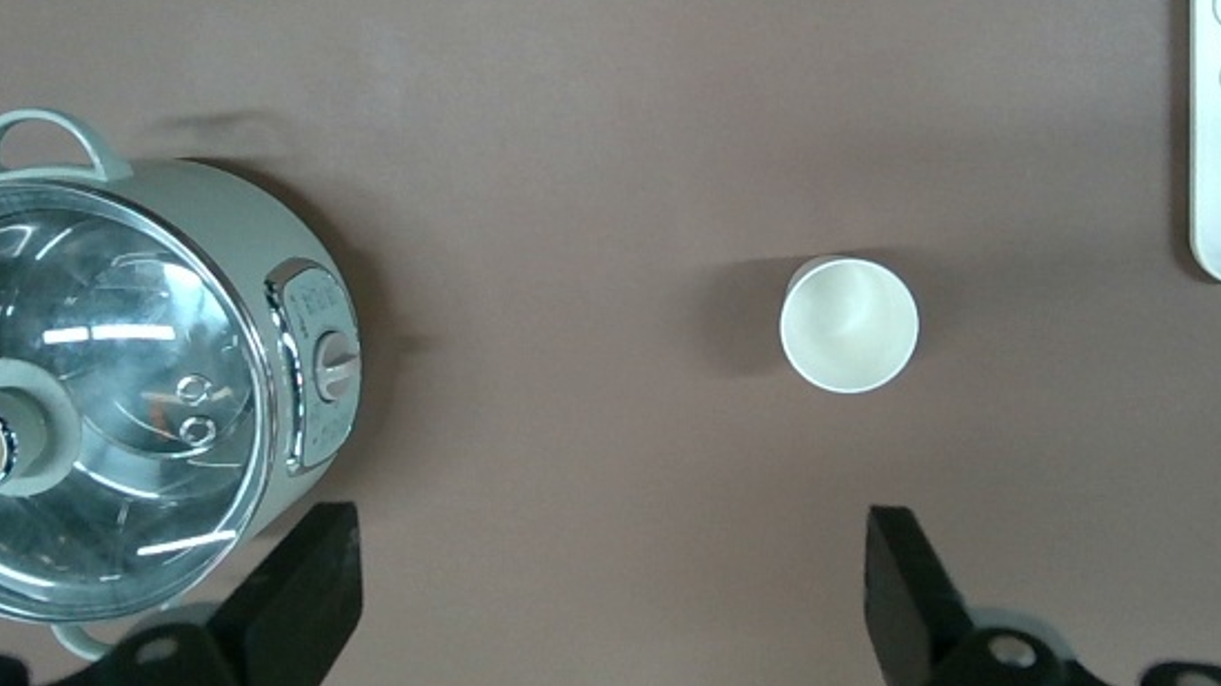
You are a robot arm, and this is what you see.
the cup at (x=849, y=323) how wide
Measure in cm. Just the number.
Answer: 7.9
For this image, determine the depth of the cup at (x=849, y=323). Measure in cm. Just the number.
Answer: 54.8
